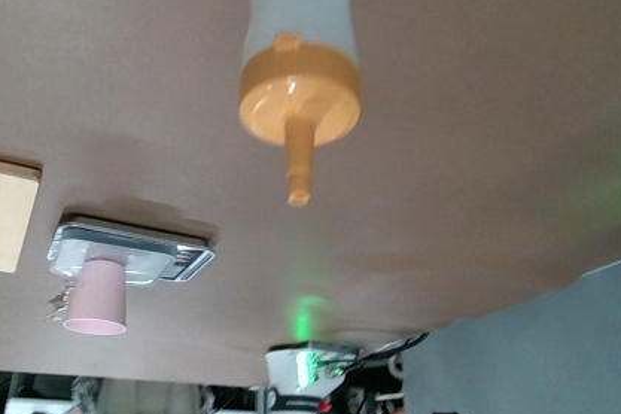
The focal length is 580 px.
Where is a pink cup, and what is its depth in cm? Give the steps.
Position in the image: (99, 298)
Edges: (95, 259), (95, 334)
Span in pixels = 334 - 259 = 75 px
Actual span ~ 9.5 cm
Distance = focal length * actual span / span in pixels = 580 * 9.5 / 75 = 73.5 cm
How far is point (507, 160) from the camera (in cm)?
60.0
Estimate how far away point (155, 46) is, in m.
0.441
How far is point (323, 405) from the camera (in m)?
1.395
